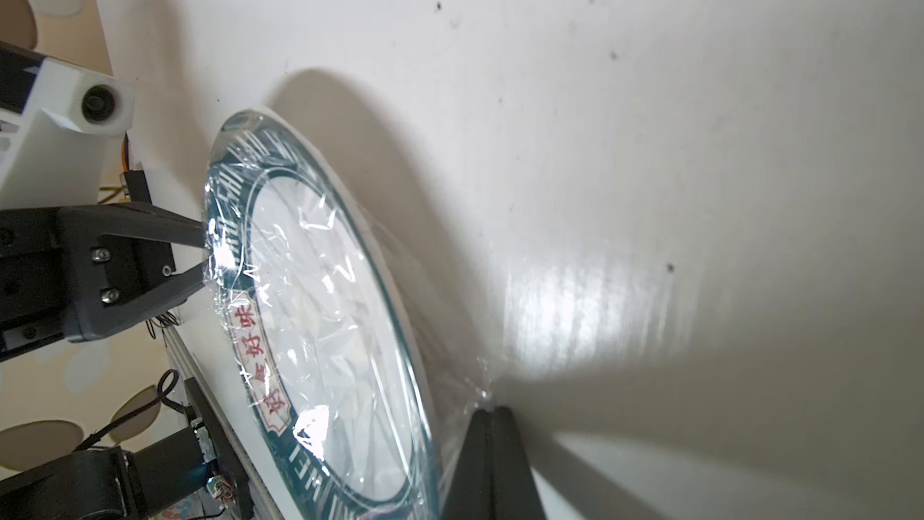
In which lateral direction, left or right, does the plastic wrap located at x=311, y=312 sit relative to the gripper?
The answer is left.
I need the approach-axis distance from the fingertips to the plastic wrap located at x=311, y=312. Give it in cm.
5.2 cm in the pointing direction.
